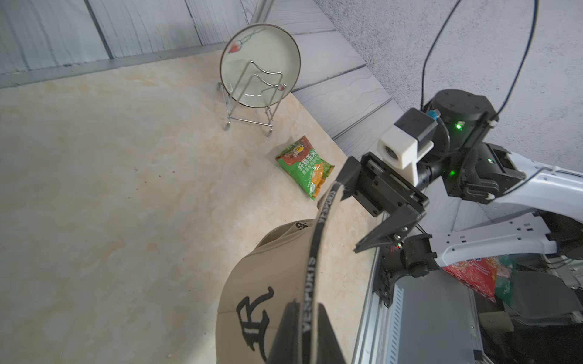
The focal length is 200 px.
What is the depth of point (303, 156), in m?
0.515
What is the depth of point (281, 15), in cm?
60.9
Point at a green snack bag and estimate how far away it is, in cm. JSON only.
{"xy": [300, 161], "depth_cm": 50.6}
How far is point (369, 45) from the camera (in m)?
0.582
